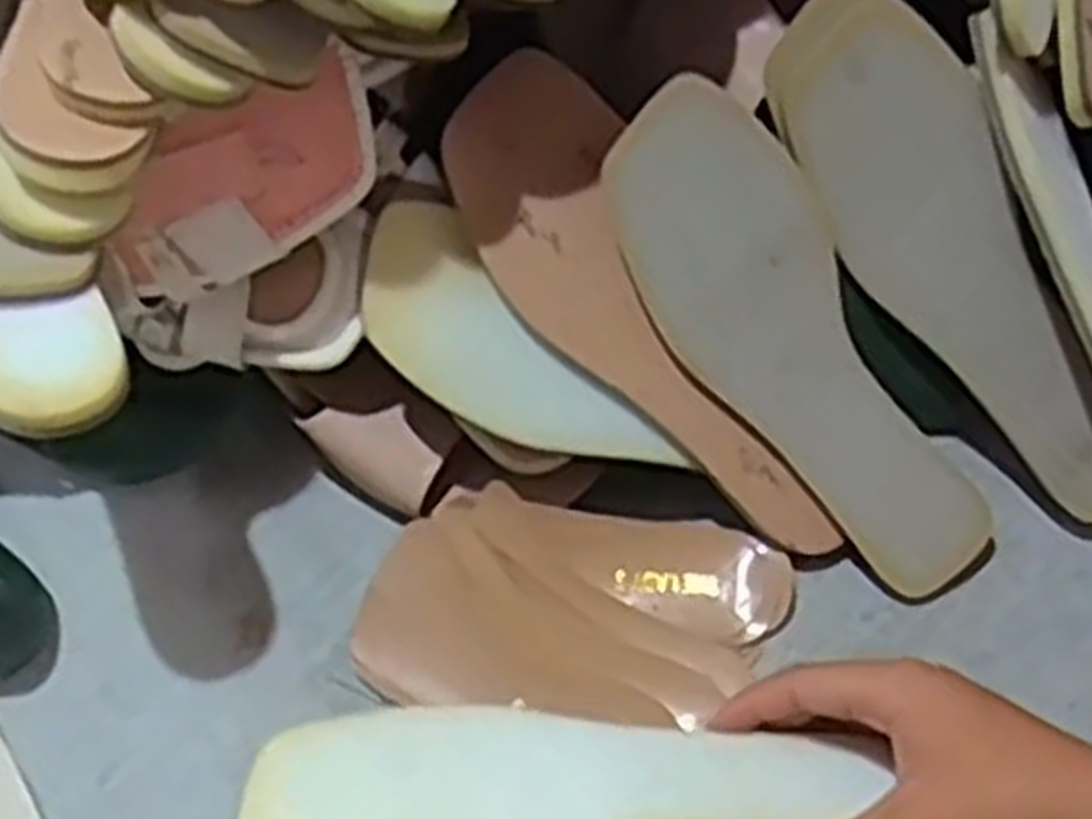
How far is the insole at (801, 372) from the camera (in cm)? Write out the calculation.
Opposite edges: (648, 99), (928, 598)
Actual size: about 24.2 cm
Size in pixels = sqrt((928 - 648)^2 + (598 - 99)^2) = 572 px
Focal length: about 1360 px
Distance = focal length * actual size / size in pixels = 1360 * 24.2 / 572 = 57.5 cm
